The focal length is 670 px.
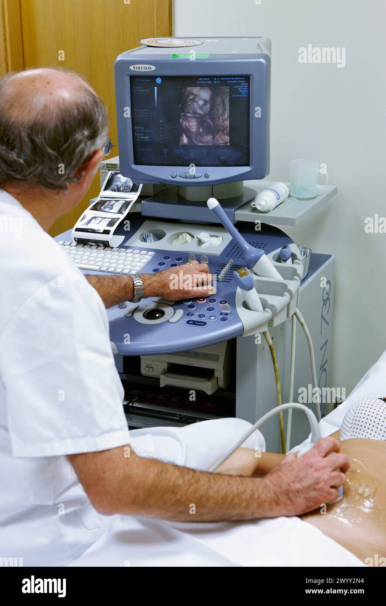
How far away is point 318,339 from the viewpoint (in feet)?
7.17

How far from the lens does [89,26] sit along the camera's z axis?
264cm

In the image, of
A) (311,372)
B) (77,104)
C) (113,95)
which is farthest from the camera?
(113,95)

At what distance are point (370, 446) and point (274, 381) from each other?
0.49 meters

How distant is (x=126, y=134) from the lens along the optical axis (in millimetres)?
1893

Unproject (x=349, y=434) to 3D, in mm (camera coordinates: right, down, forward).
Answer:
(331, 280, 1410)

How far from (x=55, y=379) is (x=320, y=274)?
134 centimetres

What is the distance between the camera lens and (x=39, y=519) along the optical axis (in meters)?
1.09

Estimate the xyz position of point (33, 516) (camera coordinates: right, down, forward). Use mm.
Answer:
(-261, 351, 1092)

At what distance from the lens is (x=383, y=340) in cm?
237

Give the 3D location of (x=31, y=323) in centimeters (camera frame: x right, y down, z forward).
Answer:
(-22, 3, 93)

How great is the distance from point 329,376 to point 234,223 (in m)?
0.83

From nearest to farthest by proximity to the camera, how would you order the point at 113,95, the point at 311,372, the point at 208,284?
the point at 208,284, the point at 311,372, the point at 113,95

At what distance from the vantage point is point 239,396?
5.57 ft

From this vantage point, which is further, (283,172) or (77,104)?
(283,172)

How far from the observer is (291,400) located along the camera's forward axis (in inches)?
73.2

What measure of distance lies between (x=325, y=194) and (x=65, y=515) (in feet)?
4.49

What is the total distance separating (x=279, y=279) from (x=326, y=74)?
907 millimetres

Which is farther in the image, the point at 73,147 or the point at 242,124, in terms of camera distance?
the point at 242,124

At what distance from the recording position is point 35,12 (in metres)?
2.78

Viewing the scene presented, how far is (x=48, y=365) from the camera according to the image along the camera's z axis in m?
0.93

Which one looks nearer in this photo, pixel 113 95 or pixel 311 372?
pixel 311 372

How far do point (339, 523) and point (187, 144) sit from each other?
1.12 meters
